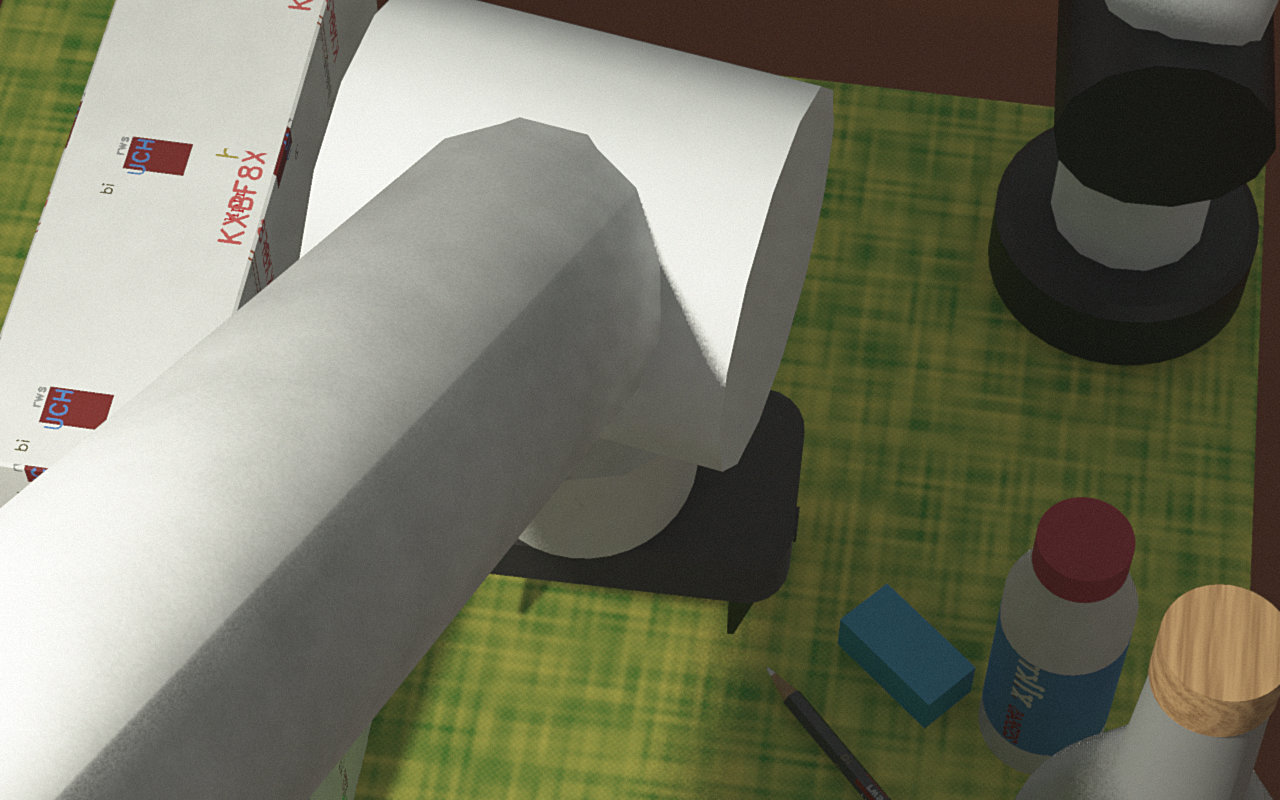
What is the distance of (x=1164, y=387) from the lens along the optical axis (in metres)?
1.05

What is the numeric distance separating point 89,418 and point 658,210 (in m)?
0.15

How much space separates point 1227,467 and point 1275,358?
3.911ft

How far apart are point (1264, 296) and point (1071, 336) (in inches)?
48.16

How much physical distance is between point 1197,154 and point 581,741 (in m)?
0.28

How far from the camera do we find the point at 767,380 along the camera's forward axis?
0.69 m

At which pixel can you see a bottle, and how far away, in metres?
(1060, 635), 0.895 metres

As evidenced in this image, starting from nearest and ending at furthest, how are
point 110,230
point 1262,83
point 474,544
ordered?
point 474,544 → point 110,230 → point 1262,83

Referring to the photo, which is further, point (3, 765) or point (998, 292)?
point (998, 292)

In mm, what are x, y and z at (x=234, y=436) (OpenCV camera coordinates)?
(-66, 6, 476)

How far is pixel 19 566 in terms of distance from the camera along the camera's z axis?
430 mm

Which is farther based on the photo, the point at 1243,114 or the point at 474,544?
the point at 1243,114

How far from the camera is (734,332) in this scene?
61.6 centimetres

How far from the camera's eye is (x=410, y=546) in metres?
0.49

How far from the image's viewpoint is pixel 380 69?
63.4 cm

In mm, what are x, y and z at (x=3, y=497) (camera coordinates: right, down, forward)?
(-150, 23, 686)

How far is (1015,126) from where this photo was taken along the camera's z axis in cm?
112.2

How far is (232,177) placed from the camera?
72.1 cm
